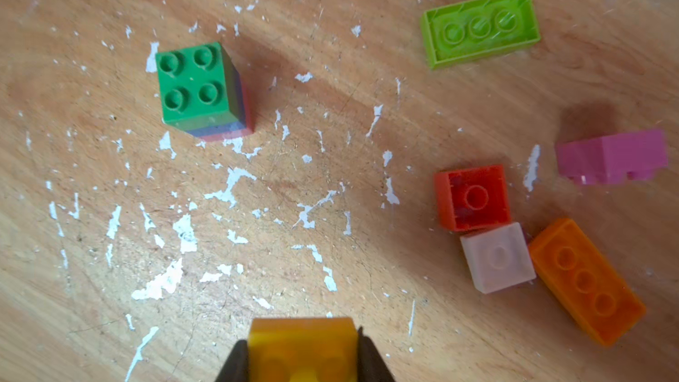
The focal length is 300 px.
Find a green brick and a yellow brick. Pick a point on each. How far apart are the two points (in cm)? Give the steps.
Green brick: at (480, 27), depth ≈ 19.1 cm
Yellow brick: at (301, 351), depth ≈ 8.4 cm
Offset in the image plane ≈ 17.4 cm
Depth offset = 19.1 - 8.4 = 10.7 cm
Distance = √(offset in the image plane² + depth offset²) = √(17.4² + 10.7²) = 20.4 cm
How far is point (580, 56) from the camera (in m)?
0.196
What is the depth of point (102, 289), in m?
0.200
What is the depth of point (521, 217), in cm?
19.4
